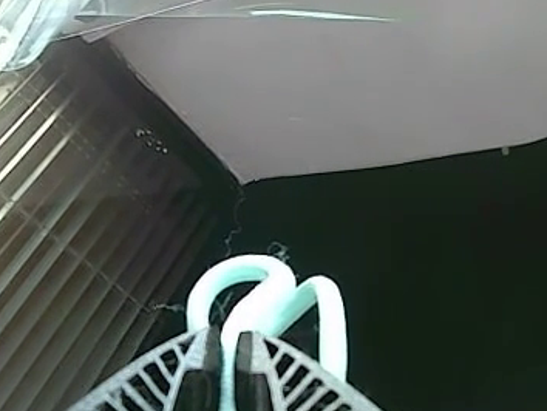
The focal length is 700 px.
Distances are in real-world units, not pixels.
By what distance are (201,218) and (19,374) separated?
0.255 meters

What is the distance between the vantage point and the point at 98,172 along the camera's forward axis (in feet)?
2.264

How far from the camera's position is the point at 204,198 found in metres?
0.781

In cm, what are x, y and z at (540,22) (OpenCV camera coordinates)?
(17.5, -12.0, 47.6)

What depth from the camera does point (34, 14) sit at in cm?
54.3

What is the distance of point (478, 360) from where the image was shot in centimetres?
48.7

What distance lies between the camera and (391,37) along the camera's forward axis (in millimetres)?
526

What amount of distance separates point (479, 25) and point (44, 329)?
45.2cm

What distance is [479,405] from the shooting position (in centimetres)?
46.2

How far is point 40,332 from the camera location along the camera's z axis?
0.640 m

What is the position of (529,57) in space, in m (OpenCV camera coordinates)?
(0.177, -0.102, 0.502)

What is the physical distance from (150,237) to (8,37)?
9.95 inches

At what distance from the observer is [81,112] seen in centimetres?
67.9

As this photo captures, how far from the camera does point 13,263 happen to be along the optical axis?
0.622m

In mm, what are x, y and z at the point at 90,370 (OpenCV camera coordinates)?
(-179, 161, 674)

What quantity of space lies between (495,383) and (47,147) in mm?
438
